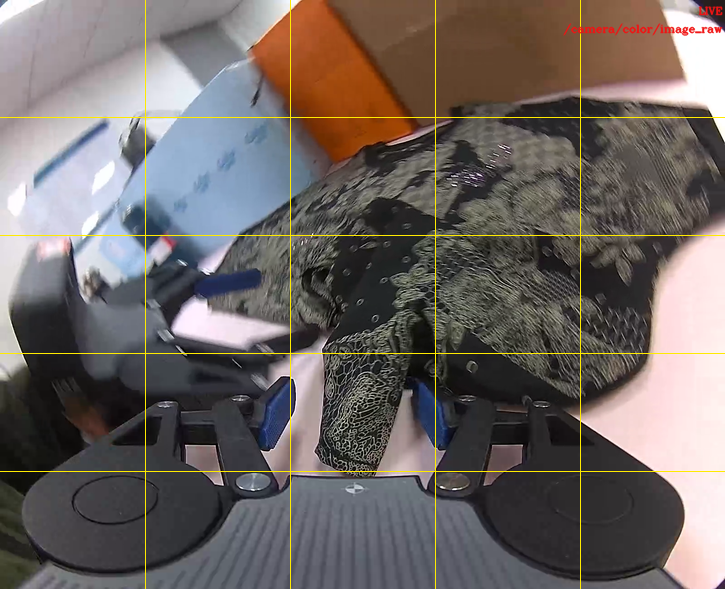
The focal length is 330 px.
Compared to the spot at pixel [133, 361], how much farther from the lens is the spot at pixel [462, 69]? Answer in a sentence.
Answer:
The depth offset of the spot at pixel [462, 69] relative to the spot at pixel [133, 361] is 171 millimetres.
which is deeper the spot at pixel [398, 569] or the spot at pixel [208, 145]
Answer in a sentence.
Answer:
Of the spot at pixel [398, 569] and the spot at pixel [208, 145], the one farther from the camera is the spot at pixel [208, 145].
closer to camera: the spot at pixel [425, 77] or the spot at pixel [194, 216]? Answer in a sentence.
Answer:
Between the spot at pixel [425, 77] and the spot at pixel [194, 216], the one closer to the camera is the spot at pixel [425, 77].
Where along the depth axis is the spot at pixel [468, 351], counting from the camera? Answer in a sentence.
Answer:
The camera is separated from the spot at pixel [468, 351] by 141 millimetres.
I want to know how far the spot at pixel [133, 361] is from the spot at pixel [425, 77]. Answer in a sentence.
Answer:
The actual distance between the spot at pixel [133, 361] and the spot at pixel [425, 77] is close to 461 millimetres.
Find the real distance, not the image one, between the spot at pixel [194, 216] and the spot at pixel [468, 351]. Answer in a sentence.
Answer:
A string stretched from the spot at pixel [194, 216] to the spot at pixel [468, 351] would measure 704 millimetres.
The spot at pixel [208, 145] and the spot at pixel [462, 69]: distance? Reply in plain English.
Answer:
Straight-line distance, the spot at pixel [208, 145] to the spot at pixel [462, 69]: 459 millimetres.
